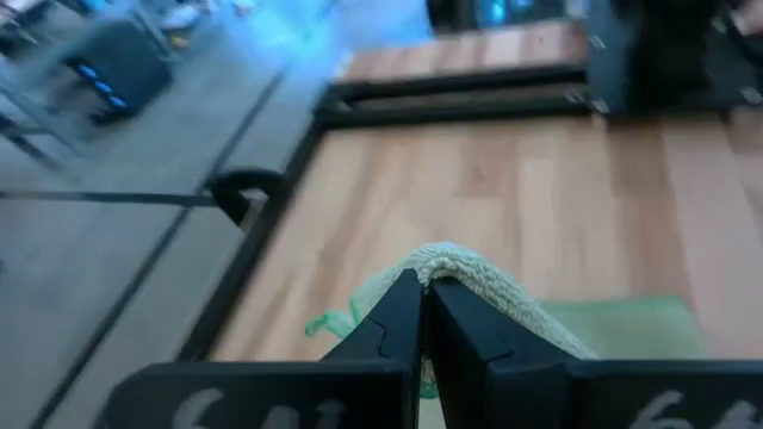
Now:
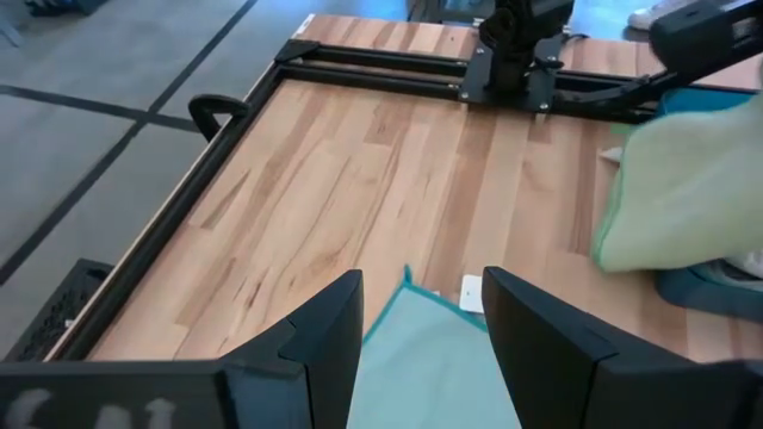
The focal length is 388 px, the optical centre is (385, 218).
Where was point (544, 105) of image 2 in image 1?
[751, 93]
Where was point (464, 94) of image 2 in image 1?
[599, 105]
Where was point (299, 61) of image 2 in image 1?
[343, 107]
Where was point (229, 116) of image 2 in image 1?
[263, 195]
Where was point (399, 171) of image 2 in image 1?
[527, 236]
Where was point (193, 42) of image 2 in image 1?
[231, 121]
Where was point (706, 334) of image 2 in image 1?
out of view
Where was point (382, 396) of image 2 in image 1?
out of view
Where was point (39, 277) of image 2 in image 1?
[97, 385]
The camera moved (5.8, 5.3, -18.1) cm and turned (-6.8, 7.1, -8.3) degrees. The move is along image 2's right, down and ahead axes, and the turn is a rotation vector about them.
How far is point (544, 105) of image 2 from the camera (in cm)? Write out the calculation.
In image 1: (751, 93)
Lens distortion: small
With the camera's turn undone = (751, 93) rotated by (6.8, -7.1, 8.3) degrees = (696, 104)
Parallax in x = 696 - 544 = 152 px
Pixels from centre = 696 - 385 = 311 px
Depth = (focal length × move right - pixels from centre × move ahead) / parallax = (388 × 5.8 - 311 × (-18.1)) / 152 = (2250.4 - (-5629.1)) / 152 = 7879.5 / 152 = 51.8 cm
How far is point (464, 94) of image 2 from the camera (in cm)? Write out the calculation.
In image 1: (599, 105)
Lens distortion: small
With the camera's turn undone = (599, 105) rotated by (6.8, -7.1, 8.3) degrees = (563, 90)
Parallax in x = 563 - 464 = 99 px
Pixels from centre = 563 - 385 = 178 px
Depth = (focal length × move right - pixels from centre × move ahead) / parallax = (388 × 5.8 - 178 × (-18.1)) / 99 = (2250.4 - (-3221.8)) / 99 = 5472.2 / 99 = 55.3 cm
